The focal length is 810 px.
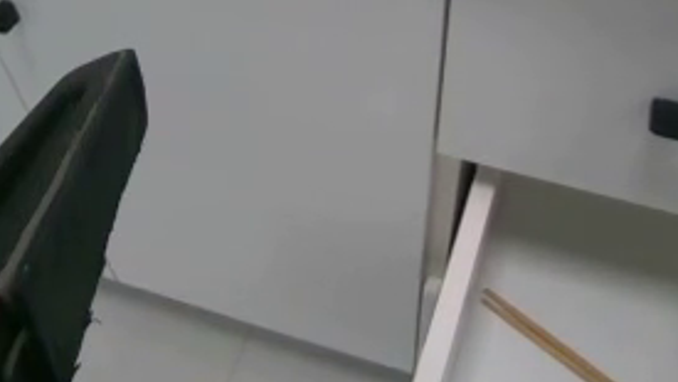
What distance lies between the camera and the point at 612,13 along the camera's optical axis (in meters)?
0.438

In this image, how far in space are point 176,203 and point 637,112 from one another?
1.522 ft

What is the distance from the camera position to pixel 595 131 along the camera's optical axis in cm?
52.6

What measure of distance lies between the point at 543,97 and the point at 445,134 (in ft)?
0.289

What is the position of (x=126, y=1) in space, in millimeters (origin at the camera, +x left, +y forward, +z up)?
(150, 565, 135)

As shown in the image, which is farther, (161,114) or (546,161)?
(161,114)

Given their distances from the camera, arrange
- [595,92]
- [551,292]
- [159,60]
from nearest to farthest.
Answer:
1. [595,92]
2. [159,60]
3. [551,292]

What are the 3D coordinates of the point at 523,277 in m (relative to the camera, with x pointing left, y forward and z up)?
(-0.167, 0.740, -0.077)

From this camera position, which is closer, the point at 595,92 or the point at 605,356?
the point at 595,92

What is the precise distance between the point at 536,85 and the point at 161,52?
27.8cm

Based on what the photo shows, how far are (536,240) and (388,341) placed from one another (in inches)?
8.98

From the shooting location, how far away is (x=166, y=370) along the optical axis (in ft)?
3.551

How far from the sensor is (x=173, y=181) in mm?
765

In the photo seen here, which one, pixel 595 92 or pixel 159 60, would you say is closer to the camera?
pixel 595 92

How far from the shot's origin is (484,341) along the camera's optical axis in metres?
0.709

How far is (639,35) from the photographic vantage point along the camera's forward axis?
1.458ft

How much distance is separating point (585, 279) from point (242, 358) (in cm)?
51.1

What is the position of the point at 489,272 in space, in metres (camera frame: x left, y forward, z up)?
(-0.136, 0.743, -0.072)

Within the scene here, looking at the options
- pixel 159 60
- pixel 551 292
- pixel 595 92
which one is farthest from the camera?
pixel 551 292

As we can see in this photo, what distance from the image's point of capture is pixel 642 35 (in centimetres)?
44.4

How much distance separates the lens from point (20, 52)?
2.192ft

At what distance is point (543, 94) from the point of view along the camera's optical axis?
513 millimetres

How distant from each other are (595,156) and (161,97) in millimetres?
341
